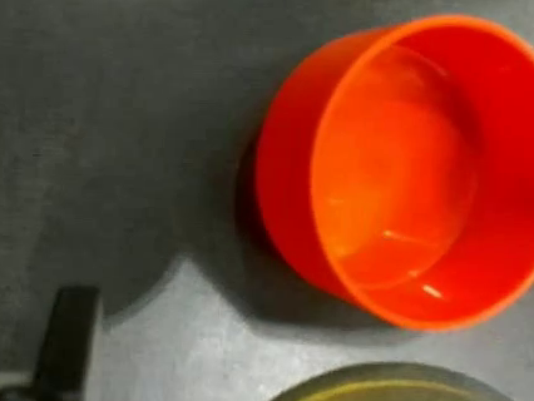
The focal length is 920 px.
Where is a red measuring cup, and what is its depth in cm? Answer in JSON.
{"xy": [425, 188], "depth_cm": 25.5}
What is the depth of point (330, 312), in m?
0.260
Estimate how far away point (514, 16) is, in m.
0.259
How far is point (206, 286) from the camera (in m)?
0.257
